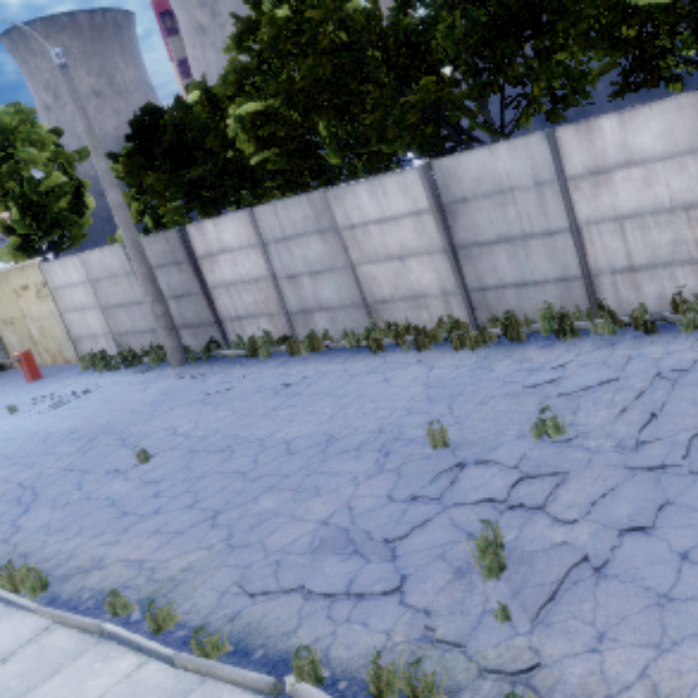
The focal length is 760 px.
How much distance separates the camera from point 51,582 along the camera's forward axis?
1129cm

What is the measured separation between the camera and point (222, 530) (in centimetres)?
1089

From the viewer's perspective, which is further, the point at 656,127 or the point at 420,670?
the point at 656,127

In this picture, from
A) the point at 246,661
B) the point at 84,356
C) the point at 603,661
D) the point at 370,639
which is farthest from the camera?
the point at 84,356

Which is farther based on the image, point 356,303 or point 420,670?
point 356,303

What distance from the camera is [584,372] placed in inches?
461

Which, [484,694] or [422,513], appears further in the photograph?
[422,513]

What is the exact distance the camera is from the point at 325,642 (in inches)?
295

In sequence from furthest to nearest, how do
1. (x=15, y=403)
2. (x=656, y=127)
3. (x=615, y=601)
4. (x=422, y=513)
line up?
(x=15, y=403) > (x=656, y=127) > (x=422, y=513) > (x=615, y=601)

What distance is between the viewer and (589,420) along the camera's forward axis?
995cm

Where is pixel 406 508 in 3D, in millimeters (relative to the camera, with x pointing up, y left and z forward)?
(-1935, -756, 9481)

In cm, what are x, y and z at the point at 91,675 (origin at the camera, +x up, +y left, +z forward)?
(-324, 245, 856)

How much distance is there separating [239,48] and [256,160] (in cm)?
298

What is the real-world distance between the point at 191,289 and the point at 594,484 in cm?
1675

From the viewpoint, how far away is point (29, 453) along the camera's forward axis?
61.9 ft

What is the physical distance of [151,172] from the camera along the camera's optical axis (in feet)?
88.2

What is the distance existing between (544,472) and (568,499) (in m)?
0.73

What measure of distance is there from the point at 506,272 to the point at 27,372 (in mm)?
19678

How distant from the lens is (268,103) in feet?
69.9

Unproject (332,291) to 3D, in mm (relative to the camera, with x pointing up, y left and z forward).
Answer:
(1427, 281, 19088)

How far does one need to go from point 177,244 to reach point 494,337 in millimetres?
11082

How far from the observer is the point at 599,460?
346 inches

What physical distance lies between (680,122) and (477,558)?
8.05 meters
